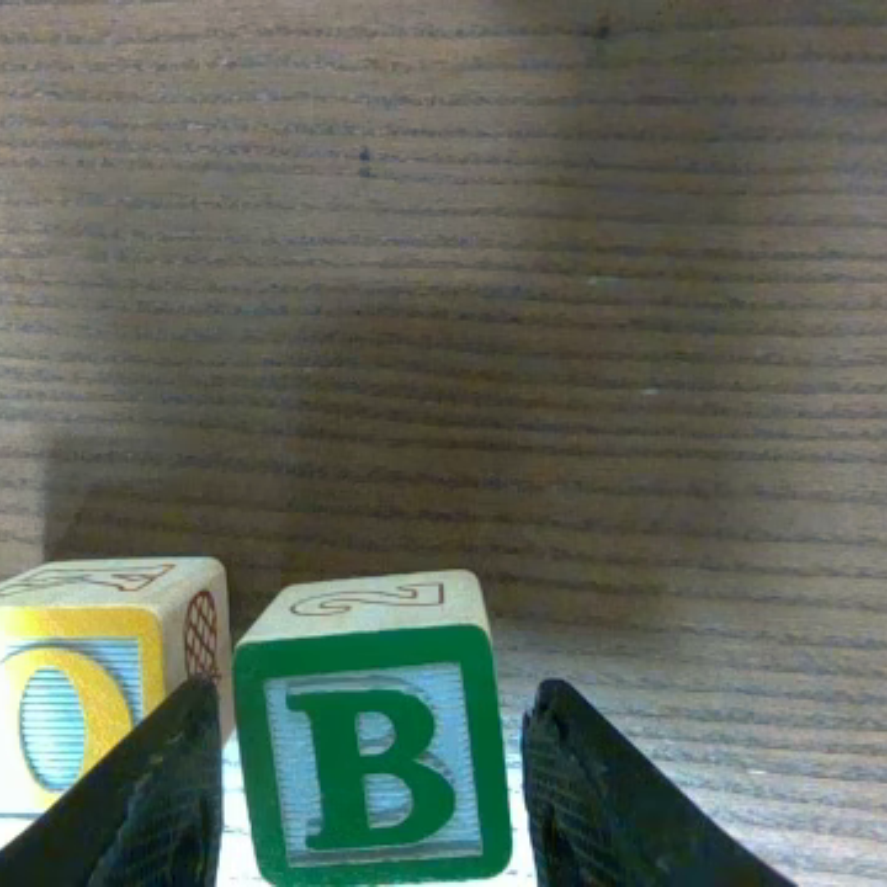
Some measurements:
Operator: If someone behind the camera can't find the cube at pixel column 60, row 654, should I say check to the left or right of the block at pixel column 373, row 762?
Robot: left
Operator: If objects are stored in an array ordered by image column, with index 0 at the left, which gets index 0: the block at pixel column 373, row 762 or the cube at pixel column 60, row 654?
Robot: the cube
